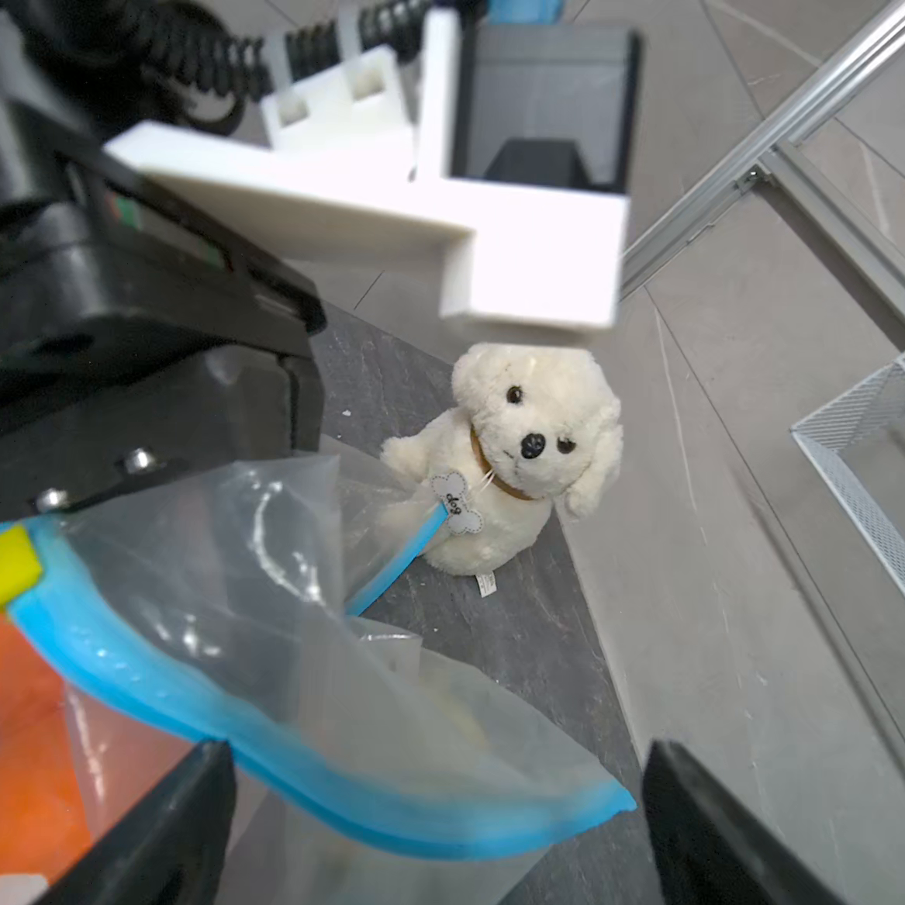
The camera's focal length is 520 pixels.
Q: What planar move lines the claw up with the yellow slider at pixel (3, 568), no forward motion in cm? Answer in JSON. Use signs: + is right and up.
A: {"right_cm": -8.6, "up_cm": 2.7}
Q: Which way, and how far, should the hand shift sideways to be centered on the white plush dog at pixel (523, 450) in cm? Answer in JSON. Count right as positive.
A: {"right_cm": 4.8}
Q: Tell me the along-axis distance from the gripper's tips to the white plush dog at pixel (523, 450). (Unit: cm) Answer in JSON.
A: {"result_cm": 27.6}
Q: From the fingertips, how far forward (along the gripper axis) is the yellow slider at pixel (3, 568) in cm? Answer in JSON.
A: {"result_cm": 1.7}
